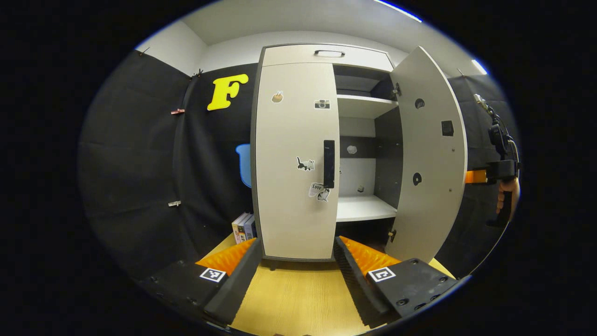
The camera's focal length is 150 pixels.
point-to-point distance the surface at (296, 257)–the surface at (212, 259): 19.6in.
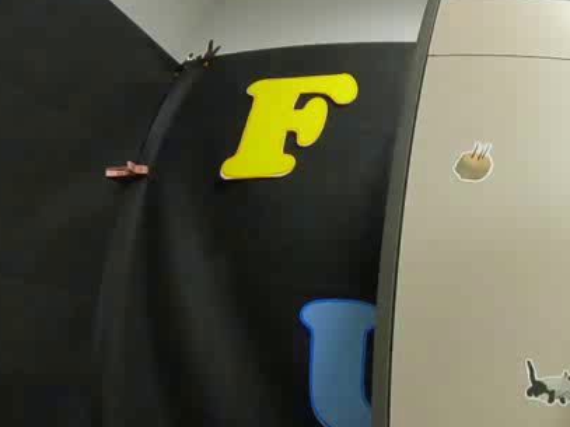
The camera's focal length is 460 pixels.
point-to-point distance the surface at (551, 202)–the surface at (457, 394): 9.0in.
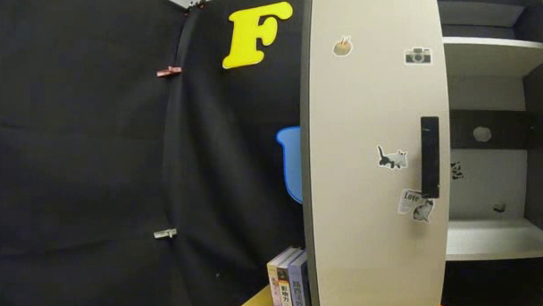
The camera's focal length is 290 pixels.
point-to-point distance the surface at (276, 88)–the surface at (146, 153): 22.5in.
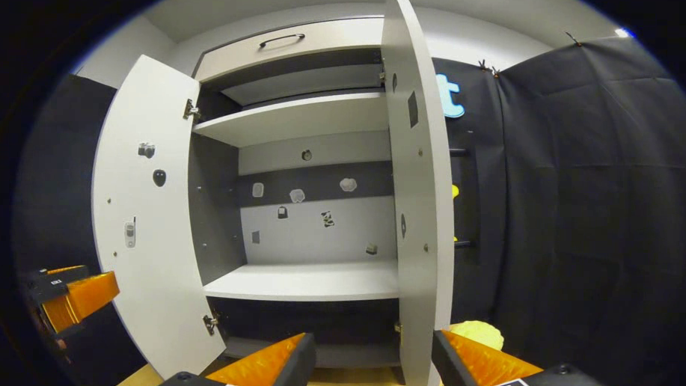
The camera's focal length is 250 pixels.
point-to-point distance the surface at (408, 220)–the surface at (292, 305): 24.7in.
